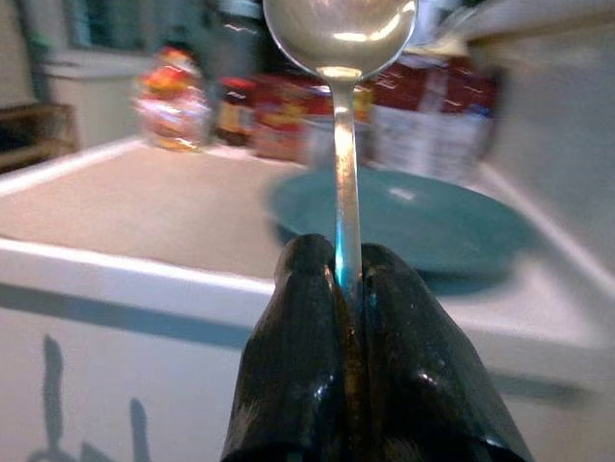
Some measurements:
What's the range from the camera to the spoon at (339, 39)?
11.6 centimetres.
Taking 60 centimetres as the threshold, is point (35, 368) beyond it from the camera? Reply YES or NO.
NO.
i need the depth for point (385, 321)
6.5 centimetres.
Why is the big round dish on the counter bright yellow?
The big round dish isn't yellow; it's a dark teal color.
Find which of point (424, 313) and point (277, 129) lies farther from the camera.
Point (277, 129).
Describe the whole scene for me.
Two black gripper fingers hold a shiny metal utensil upright in front of a counter with a pale edge. A large round dish sits on the counter, with various colorful packages and containers behind it. The background is blurry.
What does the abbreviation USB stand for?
Universal Serial Bus
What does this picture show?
A black gripper is holding a shiny metal spoon-like utensil in front of a counter with a dish and some packaged items on it.
